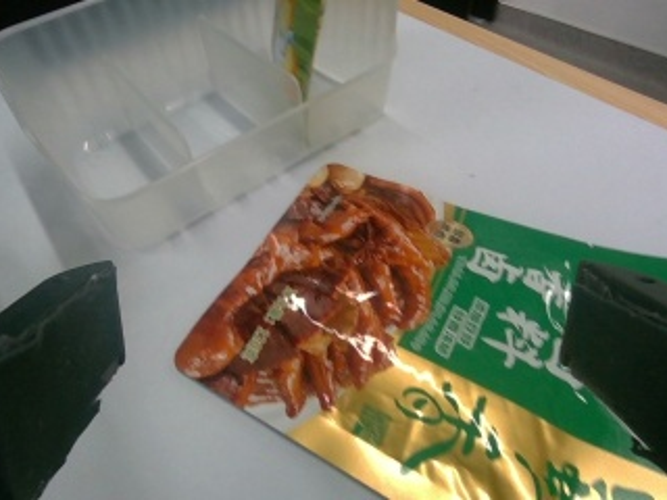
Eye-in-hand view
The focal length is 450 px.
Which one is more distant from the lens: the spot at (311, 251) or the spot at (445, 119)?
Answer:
The spot at (445, 119).
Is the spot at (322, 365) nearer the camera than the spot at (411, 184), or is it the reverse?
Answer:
The spot at (322, 365).
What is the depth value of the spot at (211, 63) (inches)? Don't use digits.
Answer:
Fourteen inches.
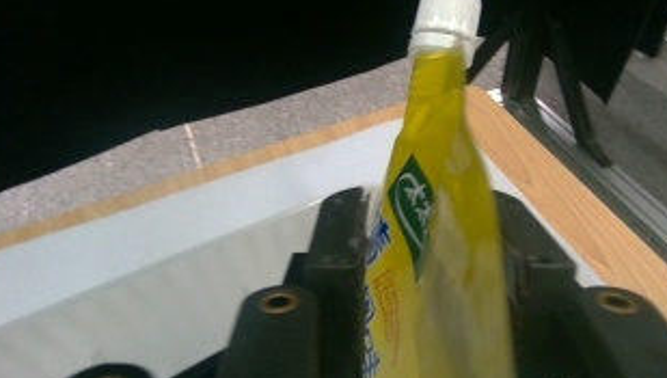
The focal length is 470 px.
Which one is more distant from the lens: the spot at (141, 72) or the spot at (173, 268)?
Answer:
The spot at (141, 72).
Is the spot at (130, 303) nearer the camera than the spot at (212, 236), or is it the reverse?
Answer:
The spot at (130, 303).
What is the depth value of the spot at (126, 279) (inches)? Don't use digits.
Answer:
Nine inches.
